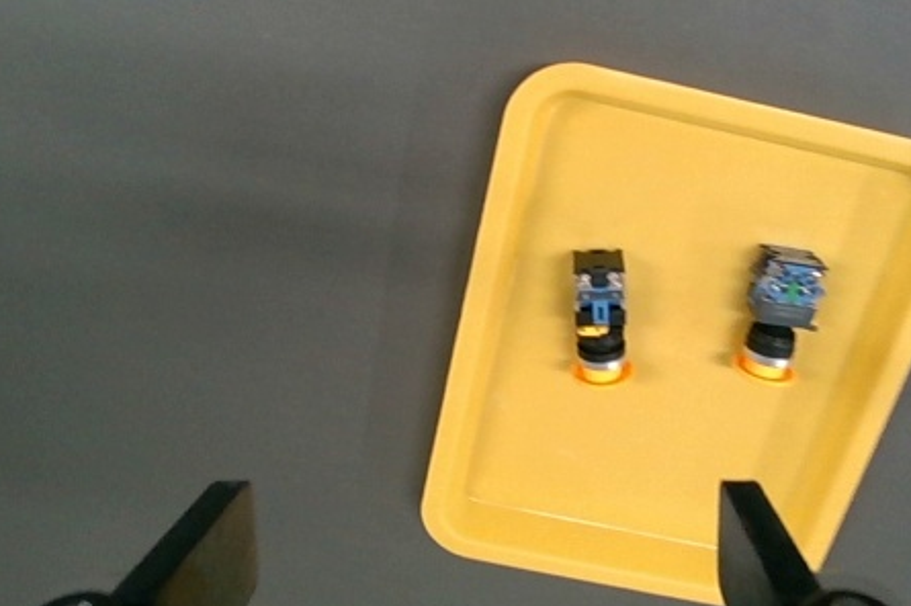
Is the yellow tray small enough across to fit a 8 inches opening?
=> No
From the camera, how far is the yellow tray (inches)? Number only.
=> 21.1
